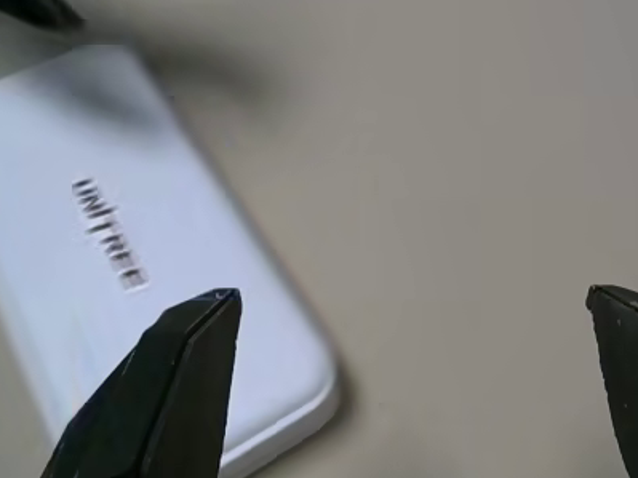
how far away is the point at 547,298 from the camera in this shot
0.233m
What's the distance from my viewpoint to the point at 101,421?
0.085m
Depth-wise, the point at 336,13 or the point at 371,210: which comes first?
The point at 371,210
